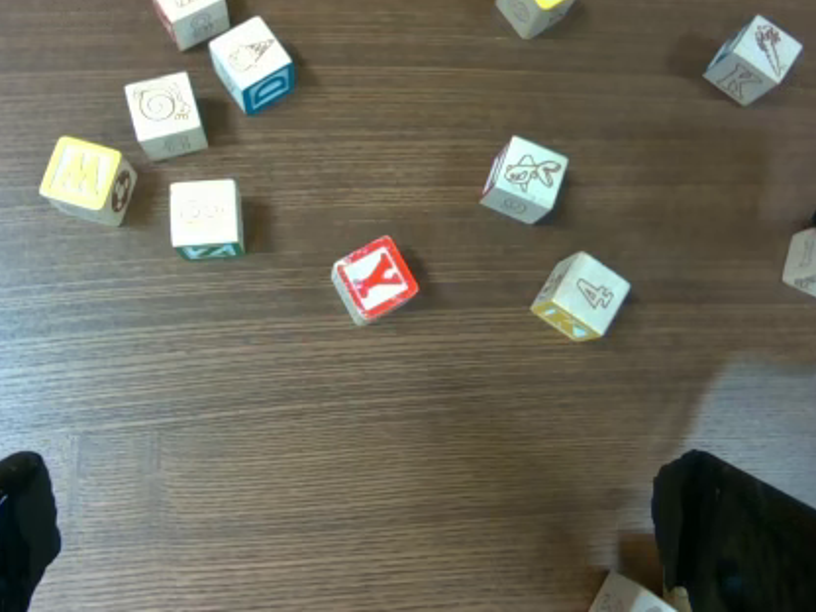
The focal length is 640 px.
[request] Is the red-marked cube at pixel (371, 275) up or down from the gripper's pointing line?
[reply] Down
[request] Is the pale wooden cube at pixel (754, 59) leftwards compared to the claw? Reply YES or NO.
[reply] NO
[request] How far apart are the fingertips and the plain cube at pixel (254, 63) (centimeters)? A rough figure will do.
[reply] Approximately 26 cm
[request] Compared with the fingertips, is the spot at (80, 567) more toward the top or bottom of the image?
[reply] Bottom
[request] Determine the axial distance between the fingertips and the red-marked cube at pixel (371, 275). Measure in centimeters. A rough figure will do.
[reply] Approximately 19 cm
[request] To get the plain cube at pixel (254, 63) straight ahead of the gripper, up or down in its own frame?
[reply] Up
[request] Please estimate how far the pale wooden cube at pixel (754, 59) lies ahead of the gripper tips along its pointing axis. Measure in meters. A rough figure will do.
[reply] Approximately 0.28 m
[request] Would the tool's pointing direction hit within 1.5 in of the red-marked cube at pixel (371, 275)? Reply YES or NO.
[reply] NO
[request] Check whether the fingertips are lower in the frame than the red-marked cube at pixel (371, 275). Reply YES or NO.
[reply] YES
